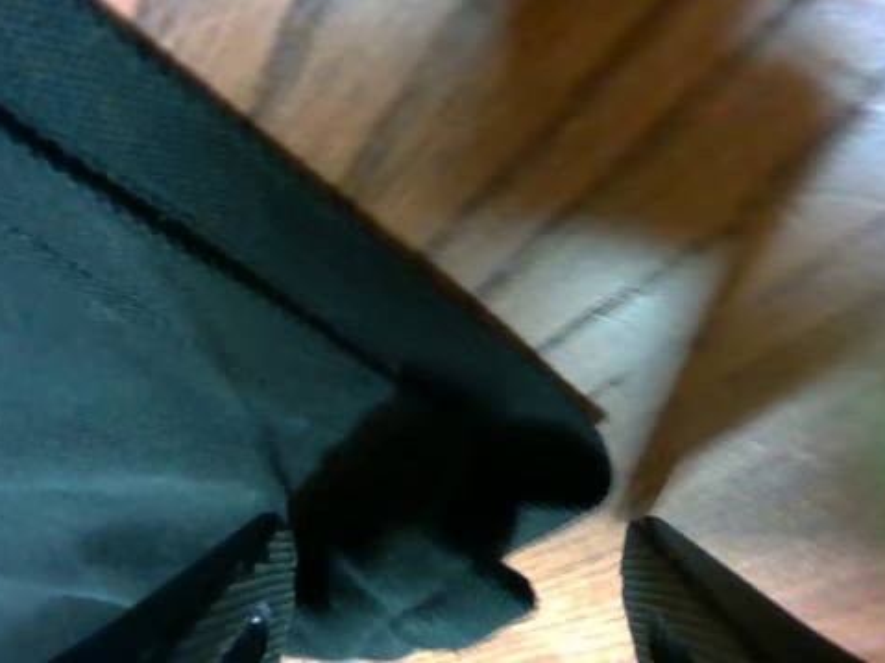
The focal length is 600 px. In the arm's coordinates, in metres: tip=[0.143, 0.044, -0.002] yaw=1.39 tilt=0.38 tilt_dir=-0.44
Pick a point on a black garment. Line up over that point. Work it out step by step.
Black garment: at (156, 324)
Spot straight below the gripper: (456, 534)
Offset right in the image ≈ -0.039 m
Offset up in the image ≈ 0.038 m
Image right, in the arm's axes = (cos(yaw), sin(yaw)) = (cos(1.39), sin(1.39)) = (0.180, 0.984)
Image up, in the arm's axes = (-sin(yaw), cos(yaw)) = (-0.984, 0.180)
Move = offset right * image right + offset up * image up = -0.039 * (0.180, 0.984) + 0.038 * (-0.984, 0.180) = (-0.044, -0.032) m
New position = tip + move = (0.143, 0.044) + (-0.044, -0.032) = (0.099, 0.012) m
Distance to move = sqrt((-0.044)^2 + (-0.032)^2) = 0.054 m
Lined up before moving (within 0.02 m)? 0.054 >= 0.02, so no
